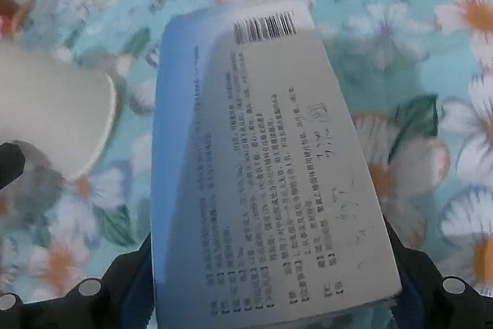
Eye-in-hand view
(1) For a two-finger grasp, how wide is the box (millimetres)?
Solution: 69mm
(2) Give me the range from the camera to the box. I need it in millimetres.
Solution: 99mm
